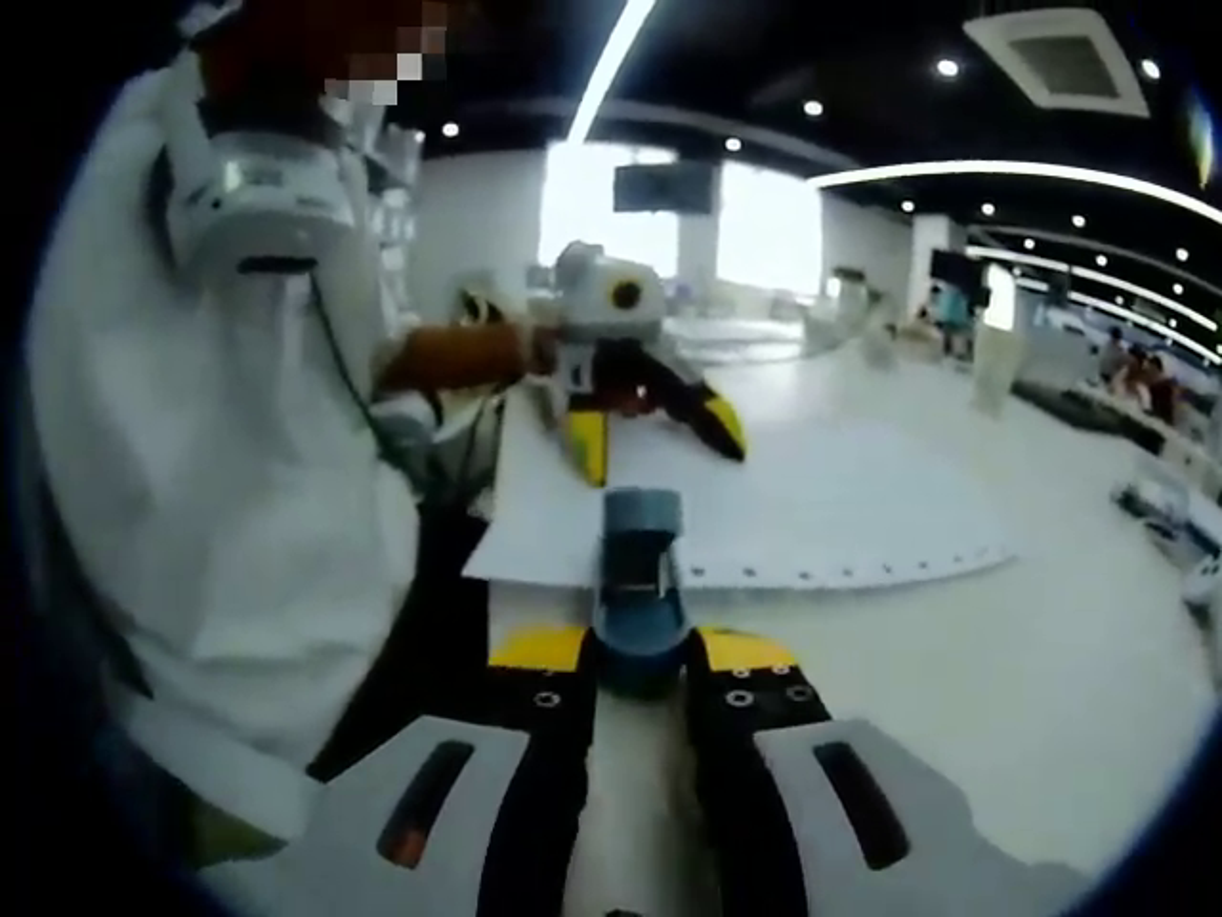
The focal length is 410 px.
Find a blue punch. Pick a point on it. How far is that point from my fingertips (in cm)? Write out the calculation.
Where the fingertips would meet: pixel (667, 610), depth ~ 12.8 cm
Blue punch: pixel (642, 629), depth ~ 10.7 cm
Ahead = object depth - fingertip depth = 10.7 - 12.8 = -2.1 cm
Right of the fingertips ~ -0.9 cm
Down from the fingertips ~ -0.3 cm
Straight-line distance = sqrt(ahead**2 + right**2 + down**2) = sqrt((-2.1)**2 + (-0.9)**2 + (-0.3)**2) = 2.3 cm
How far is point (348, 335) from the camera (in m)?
0.310
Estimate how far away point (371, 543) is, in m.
0.252
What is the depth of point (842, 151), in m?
3.452
